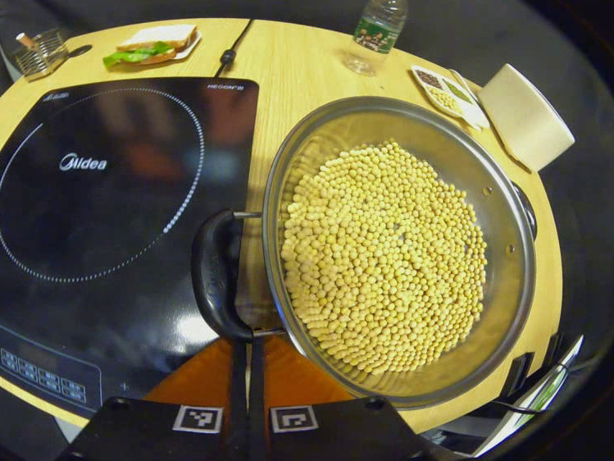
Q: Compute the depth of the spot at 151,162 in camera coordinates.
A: About 14.6 cm from the camera.
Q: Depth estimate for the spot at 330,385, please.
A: The depth is 8.7 cm.
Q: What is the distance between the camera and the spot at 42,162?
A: It's 11.6 cm away.
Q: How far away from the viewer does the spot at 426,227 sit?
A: 23.0 cm.
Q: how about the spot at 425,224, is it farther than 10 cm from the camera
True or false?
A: True.
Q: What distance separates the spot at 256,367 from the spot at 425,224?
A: That's roughly 20.3 cm.
